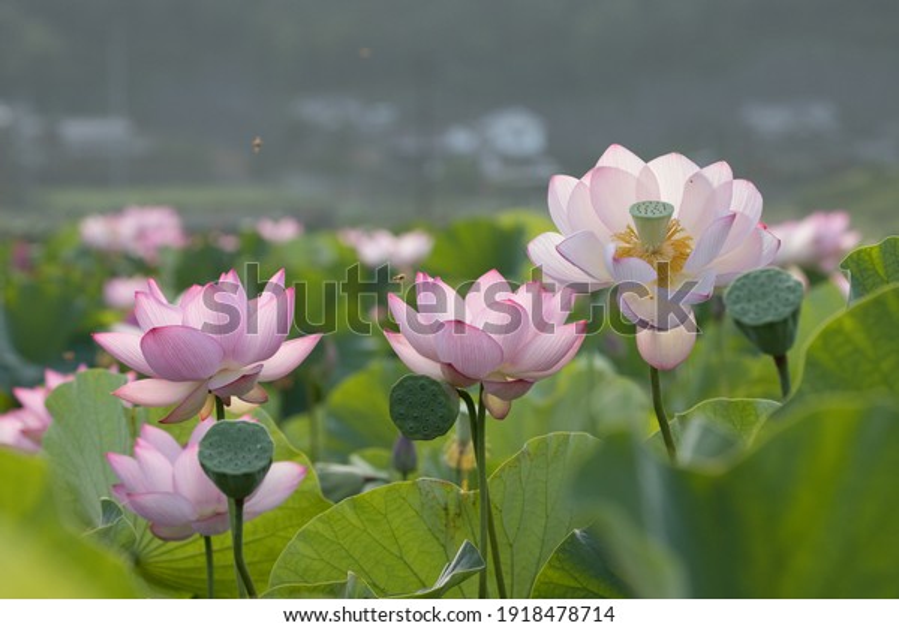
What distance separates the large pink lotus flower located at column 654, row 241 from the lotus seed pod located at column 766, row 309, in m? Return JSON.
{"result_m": 0.15}
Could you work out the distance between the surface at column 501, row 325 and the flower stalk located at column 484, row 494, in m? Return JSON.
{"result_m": 0.16}
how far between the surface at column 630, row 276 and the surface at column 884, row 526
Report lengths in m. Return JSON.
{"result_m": 0.49}
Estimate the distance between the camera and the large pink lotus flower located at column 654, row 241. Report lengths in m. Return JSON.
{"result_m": 1.69}
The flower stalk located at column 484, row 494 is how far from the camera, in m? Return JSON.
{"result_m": 1.64}
